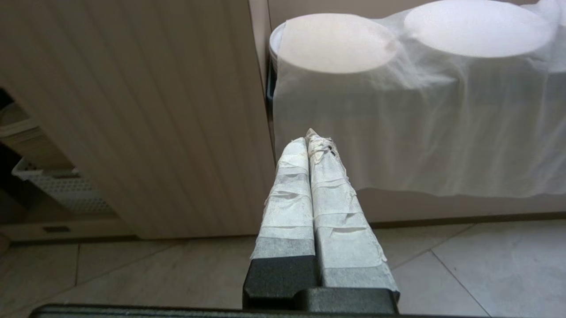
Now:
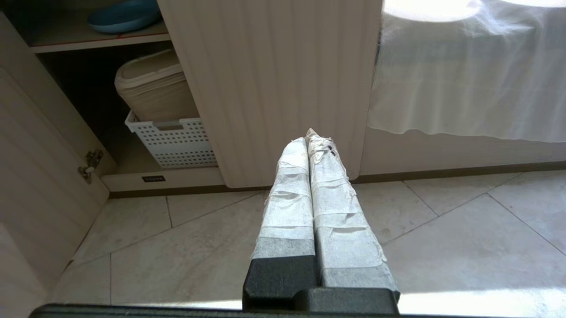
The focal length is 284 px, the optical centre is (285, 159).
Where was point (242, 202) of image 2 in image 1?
[158, 254]
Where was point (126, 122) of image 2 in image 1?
[14, 171]
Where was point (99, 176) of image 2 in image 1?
out of view
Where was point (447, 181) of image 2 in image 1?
[387, 234]
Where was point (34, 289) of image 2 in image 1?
out of view
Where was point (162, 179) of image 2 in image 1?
[67, 229]
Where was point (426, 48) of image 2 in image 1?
[328, 103]
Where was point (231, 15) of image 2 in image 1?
[74, 70]
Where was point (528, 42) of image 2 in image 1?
[451, 96]
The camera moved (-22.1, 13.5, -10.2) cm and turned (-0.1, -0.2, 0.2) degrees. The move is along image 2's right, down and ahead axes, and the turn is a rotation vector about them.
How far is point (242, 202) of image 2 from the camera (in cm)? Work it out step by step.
Same point in image 1: (158, 254)
Lens distortion: small
Without the rotation = (158, 254) rotated by (0.1, 0.2, -0.2) degrees = (160, 254)
Shift in x = 160 - 242 = -82 px
Pixels from centre = 160 - 285 = -125 px
Depth = (focal length * move right - pixels from centre * move ahead) / shift = (284 * (-22.1) - (-125) * (-10.2)) / (-82) = (-6276.4 - 1275) / (-82) = -7551.4 / (-82) = 92.1 cm
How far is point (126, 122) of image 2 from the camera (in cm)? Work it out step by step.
Same point in image 1: (14, 171)
Lens distortion: small
Without the rotation = (14, 171) rotated by (0.1, 0.2, -0.2) degrees = (16, 171)
Shift in x = 16 - 126 = -110 px
Pixels from centre = 16 - 285 = -269 px
Depth = (focal length * move right - pixels from centre * move ahead) / shift = (284 * (-22.1) - (-269) * (-10.2)) / (-110) = (-6276.4 - 2743.8) / (-110) = -9020.2 / (-110) = 82.0 cm
